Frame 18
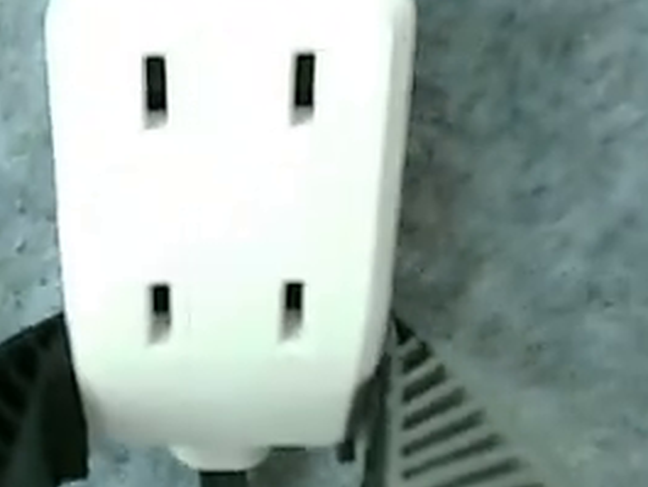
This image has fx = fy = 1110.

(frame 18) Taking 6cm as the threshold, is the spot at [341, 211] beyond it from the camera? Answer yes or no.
yes
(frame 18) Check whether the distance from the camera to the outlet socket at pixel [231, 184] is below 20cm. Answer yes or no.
yes
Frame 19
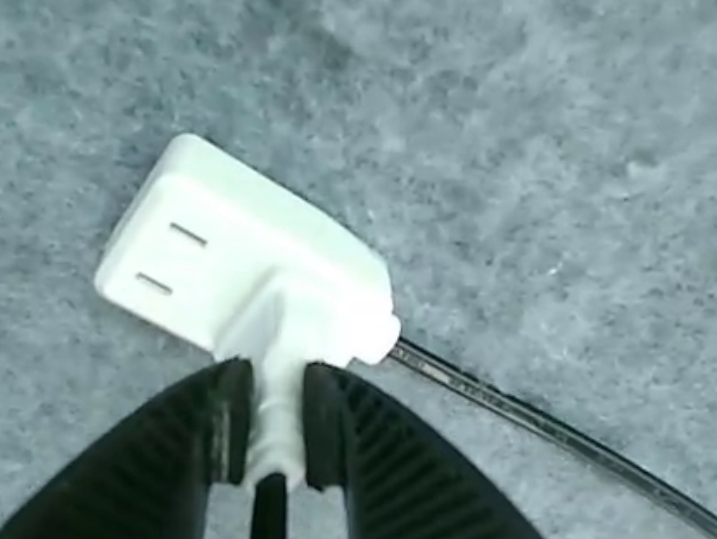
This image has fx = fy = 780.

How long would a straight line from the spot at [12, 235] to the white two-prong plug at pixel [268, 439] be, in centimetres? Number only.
8.5
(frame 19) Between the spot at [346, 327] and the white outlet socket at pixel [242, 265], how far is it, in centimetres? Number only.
2.5
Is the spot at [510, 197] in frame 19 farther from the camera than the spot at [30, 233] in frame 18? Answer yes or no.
yes
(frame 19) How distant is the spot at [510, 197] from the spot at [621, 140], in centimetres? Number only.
2.4
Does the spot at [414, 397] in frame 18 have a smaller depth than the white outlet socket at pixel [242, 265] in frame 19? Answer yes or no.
yes
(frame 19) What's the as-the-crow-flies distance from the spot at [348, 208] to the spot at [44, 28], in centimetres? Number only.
6.8
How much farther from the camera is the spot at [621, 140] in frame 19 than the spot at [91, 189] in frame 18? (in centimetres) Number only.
5.2
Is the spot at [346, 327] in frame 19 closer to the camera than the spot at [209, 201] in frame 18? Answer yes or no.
no
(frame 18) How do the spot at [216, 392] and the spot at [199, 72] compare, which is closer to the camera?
spot at [199, 72]
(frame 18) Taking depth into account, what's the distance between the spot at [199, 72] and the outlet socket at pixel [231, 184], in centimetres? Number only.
1.3
